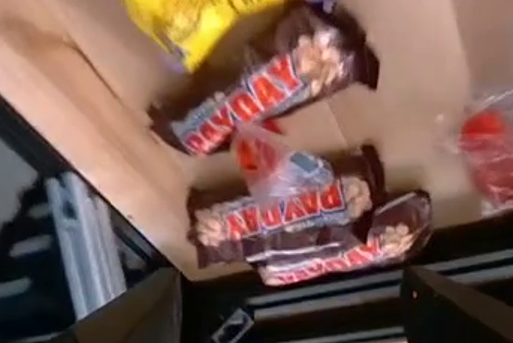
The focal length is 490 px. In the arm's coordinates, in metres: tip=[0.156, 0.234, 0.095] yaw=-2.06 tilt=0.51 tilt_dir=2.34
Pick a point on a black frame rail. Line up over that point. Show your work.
Black frame rail: pixel (257, 331)
Spot straight below the gripper: (325, 76)
Gap right in the picture ≈ -0.019 m
Gap up in the picture ≈ -0.185 m
Picture right, in the arm's axes = (cos(yaw), sin(yaw)) = (cos(-2.06), sin(-2.06)) = (-0.470, -0.883)
Picture up, in the arm's axes = (-sin(yaw), cos(yaw)) = (0.883, -0.470)
Move = gap right · picture right + gap up · picture up = -0.019 · (-0.470, -0.883) + (-0.185) · (0.883, -0.470) = (-0.154, 0.104) m
Target = tip + move = (0.156, 0.234) + (-0.154, 0.104) = (0.002, 0.338) m
Distance to move = √((-0.154)² + 0.104²) = 0.186 m
Lined up before moving (within 0.02 m)? 0.186 ≥ 0.02, so no
